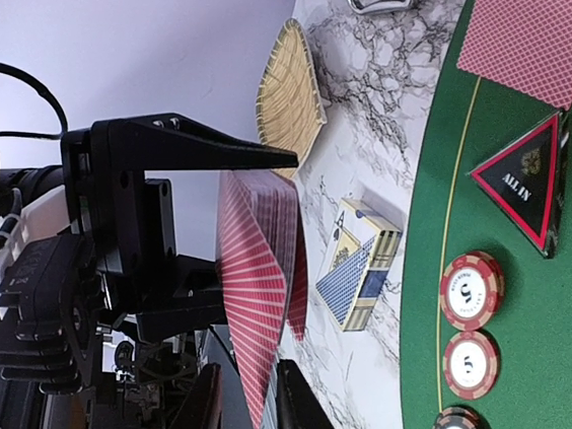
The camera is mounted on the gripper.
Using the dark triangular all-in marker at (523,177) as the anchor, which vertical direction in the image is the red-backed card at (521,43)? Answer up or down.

Up.

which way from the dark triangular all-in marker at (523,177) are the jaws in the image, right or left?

Left.

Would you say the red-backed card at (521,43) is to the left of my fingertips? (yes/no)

No.

